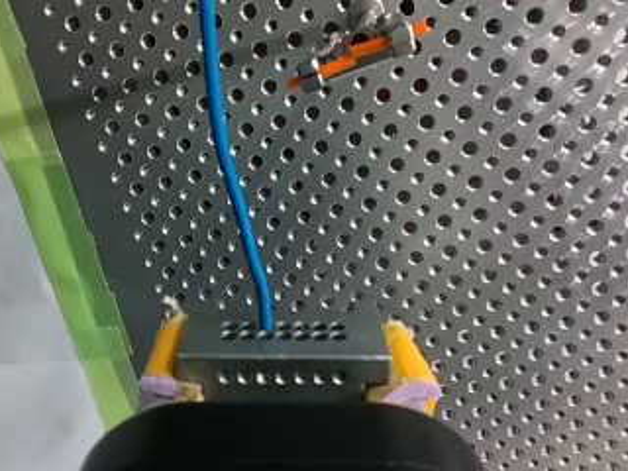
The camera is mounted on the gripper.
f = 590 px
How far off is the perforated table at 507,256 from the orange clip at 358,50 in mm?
229
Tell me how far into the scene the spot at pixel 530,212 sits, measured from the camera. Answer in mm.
347
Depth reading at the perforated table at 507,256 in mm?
363
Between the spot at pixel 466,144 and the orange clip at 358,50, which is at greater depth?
spot at pixel 466,144
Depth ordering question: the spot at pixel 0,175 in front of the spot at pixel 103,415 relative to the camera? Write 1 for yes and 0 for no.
1
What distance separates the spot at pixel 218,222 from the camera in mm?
370
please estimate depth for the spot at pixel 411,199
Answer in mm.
352
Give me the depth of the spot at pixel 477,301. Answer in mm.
373
